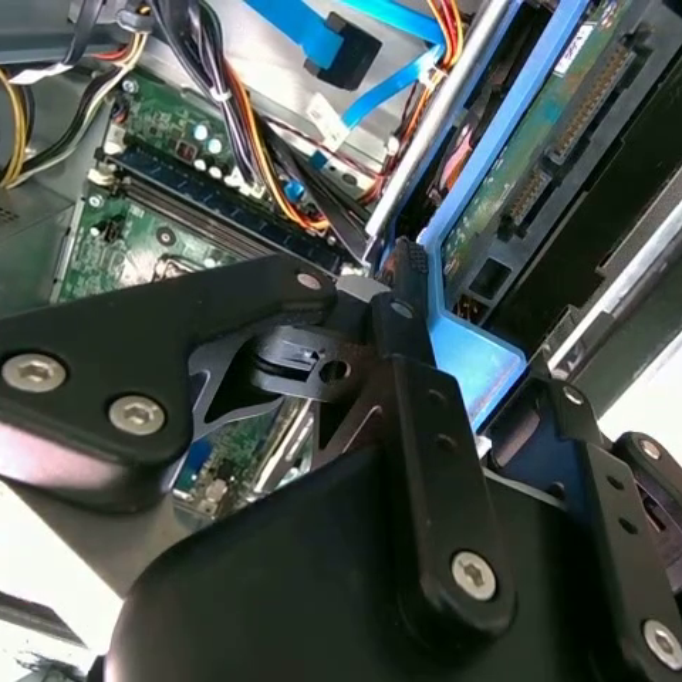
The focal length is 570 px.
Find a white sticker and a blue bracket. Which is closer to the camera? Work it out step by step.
White sticker: at (321, 112), depth: about 26.7 cm
Blue bracket: at (485, 365), depth: about 13.6 cm
Comparison: 13.6 < 26.7
Closer to the camera: blue bracket
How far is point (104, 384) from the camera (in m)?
0.07
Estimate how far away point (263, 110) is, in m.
0.29
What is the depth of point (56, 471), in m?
0.06
